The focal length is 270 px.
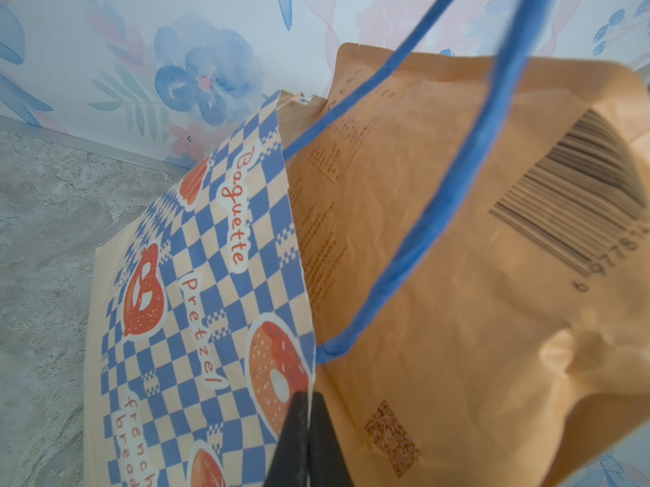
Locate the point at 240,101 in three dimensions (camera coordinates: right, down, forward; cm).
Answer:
(-13.4, -20.8, 42.3)

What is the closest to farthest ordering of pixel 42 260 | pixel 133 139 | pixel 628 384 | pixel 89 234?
pixel 628 384, pixel 42 260, pixel 89 234, pixel 133 139

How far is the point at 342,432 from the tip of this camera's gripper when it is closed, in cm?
4.1

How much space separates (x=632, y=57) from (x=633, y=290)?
30.43 inches

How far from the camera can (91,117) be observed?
1.278ft

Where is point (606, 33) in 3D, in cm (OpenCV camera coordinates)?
(48.2, -33.8, 49.6)

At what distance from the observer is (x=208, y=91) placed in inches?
15.75

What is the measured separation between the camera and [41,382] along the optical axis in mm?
241

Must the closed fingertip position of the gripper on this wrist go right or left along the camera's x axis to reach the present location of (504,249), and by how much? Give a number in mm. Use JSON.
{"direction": "right", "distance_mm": 59}

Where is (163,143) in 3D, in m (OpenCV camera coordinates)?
(-0.270, -0.157, 0.443)

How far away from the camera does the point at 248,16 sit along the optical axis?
0.344 meters

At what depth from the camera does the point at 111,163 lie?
392 mm

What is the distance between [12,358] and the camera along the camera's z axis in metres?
0.238

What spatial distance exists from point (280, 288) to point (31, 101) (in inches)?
19.76

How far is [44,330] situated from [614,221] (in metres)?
0.412

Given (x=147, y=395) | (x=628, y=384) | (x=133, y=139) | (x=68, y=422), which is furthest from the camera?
(x=133, y=139)

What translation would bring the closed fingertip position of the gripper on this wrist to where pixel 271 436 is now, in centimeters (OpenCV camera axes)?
(-1.5, 1.5, 0.4)

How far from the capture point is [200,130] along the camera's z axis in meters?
0.443

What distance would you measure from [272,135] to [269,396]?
3.94 inches

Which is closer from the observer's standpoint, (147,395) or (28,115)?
(147,395)

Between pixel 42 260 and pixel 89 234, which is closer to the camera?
pixel 42 260

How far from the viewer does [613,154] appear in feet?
0.243

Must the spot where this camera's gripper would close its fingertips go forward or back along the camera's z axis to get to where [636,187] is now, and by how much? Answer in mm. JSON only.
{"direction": "back", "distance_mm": 24}

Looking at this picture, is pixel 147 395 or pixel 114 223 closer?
pixel 147 395

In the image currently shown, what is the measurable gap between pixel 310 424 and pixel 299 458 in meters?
0.012

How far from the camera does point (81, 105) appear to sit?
37.5 centimetres

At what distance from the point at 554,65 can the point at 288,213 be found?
0.095 meters
